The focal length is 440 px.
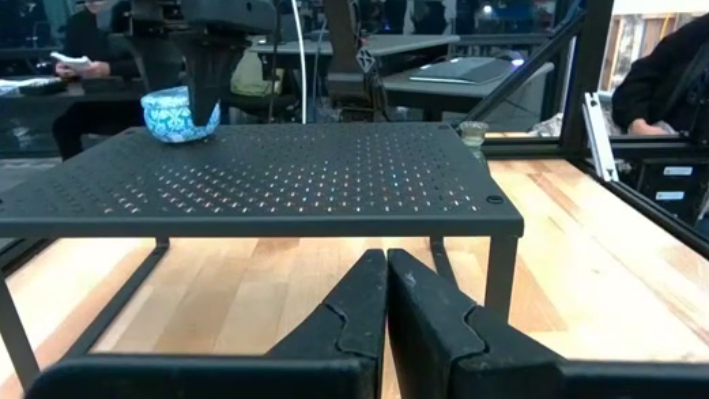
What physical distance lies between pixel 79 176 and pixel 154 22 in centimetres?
15.3

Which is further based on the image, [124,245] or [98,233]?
[124,245]

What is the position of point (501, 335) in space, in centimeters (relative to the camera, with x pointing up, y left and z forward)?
(-2.0, -2.1, 6.5)

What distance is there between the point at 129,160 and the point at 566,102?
694 mm

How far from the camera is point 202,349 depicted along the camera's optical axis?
35.0 centimetres

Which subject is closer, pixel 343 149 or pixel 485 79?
pixel 343 149

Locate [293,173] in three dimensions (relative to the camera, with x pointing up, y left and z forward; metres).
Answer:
(0.018, 0.044, 0.312)

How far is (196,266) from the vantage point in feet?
1.522

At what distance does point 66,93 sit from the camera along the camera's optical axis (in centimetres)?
199.0

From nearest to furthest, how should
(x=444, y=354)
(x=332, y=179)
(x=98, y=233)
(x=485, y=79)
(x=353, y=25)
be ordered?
(x=444, y=354), (x=98, y=233), (x=332, y=179), (x=353, y=25), (x=485, y=79)

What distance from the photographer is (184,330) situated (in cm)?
37.0

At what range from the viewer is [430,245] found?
50.0cm

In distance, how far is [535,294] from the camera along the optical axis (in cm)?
41.4

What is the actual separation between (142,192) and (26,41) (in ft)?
12.942

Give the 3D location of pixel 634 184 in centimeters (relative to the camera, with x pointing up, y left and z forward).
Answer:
(2.6, -48.8, 77.6)

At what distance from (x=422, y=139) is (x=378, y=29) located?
1.210 metres

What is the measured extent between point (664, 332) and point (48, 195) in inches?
18.59

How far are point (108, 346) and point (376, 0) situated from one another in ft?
4.376

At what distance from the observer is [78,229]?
24.5 centimetres

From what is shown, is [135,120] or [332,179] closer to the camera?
[332,179]

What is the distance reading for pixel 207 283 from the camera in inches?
17.11

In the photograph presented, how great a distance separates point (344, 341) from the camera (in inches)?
2.46

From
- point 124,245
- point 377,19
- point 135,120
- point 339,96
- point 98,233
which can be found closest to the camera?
point 98,233
